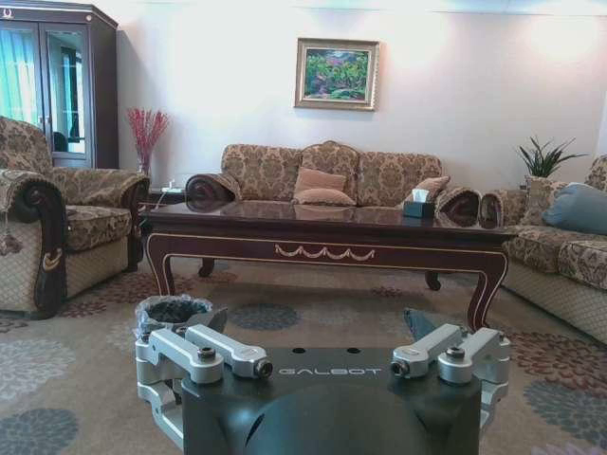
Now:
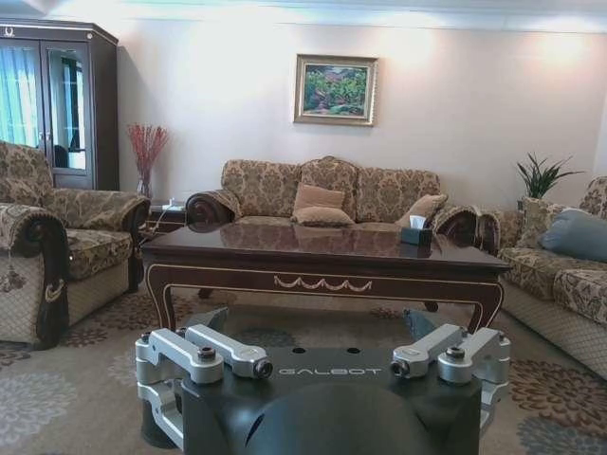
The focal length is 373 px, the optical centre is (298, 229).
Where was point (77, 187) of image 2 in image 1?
[76, 168]
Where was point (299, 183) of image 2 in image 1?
[299, 167]
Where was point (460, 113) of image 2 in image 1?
[462, 97]
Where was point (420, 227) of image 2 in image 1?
[423, 201]
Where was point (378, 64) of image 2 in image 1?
[380, 48]
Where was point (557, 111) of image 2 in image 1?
[559, 95]
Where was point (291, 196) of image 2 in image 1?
[292, 180]
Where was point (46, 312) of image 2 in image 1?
[44, 280]
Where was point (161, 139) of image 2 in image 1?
[161, 124]
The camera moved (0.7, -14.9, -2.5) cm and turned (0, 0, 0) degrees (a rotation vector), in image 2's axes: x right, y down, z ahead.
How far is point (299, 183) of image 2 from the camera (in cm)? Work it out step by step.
In image 1: (299, 167)
Lens distortion: small
Corrected for the turn = (299, 167) rotated by (0, 0, 0) degrees = (299, 167)
Disparity in y = 167 - 183 = -16 px
Pixels from centre = 167 - 229 = -62 px
Depth = (focal length * move down - pixels from centre * move ahead) / disparity = (373 * (-14.9) - (-62) * (-2.5)) / (-16) = (-5557.7 - 155) / (-16) = -5712.7 / (-16) = 357.0 cm
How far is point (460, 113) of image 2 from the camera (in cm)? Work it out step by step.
In image 1: (462, 97)
Lens distortion: small
Corrected for the turn = (462, 97) rotated by (0, 0, 0) degrees = (462, 97)
Disparity in y = 97 - 113 = -16 px
Pixels from centre = 97 - 229 = -132 px
Depth = (focal length * move down - pixels from centre * move ahead) / disparity = (373 * (-14.9) - (-132) * (-2.5)) / (-16) = (-5557.7 - 330) / (-16) = -5887.7 / (-16) = 368.0 cm
